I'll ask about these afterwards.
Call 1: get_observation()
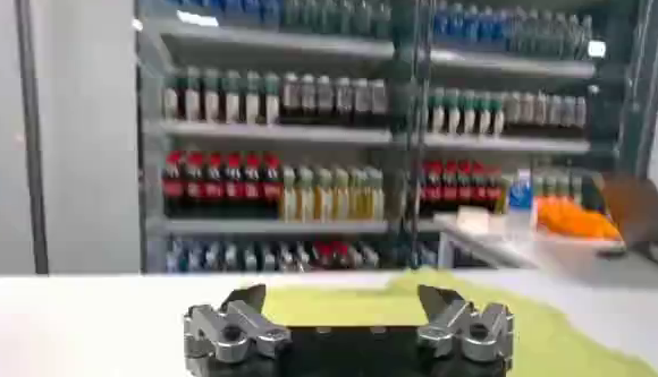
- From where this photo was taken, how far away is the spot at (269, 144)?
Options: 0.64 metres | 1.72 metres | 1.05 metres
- 1.72 metres
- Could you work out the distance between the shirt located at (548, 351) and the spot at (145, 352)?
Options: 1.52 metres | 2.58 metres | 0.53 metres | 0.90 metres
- 0.53 metres
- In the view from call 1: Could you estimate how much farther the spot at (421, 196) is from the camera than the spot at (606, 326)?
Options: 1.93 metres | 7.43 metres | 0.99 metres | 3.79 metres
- 0.99 metres
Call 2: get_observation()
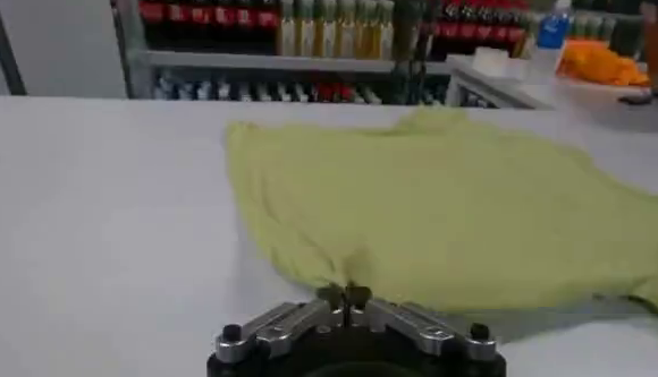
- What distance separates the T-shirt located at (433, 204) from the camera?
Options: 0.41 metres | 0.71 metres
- 0.41 metres
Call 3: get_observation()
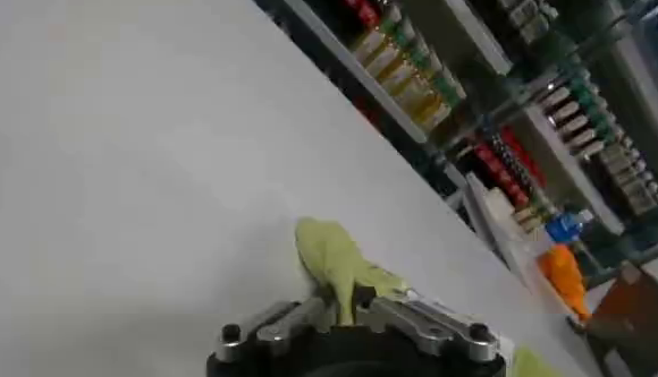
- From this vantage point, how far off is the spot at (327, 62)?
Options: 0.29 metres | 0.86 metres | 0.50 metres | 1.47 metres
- 1.47 metres
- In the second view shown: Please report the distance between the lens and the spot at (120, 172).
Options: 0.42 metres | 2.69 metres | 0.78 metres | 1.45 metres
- 0.42 metres
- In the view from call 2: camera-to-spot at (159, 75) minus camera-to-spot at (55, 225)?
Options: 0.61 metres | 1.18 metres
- 1.18 metres
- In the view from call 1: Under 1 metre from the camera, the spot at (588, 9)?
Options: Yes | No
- No
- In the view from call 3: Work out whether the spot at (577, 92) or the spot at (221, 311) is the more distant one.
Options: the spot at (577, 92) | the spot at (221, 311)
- the spot at (577, 92)
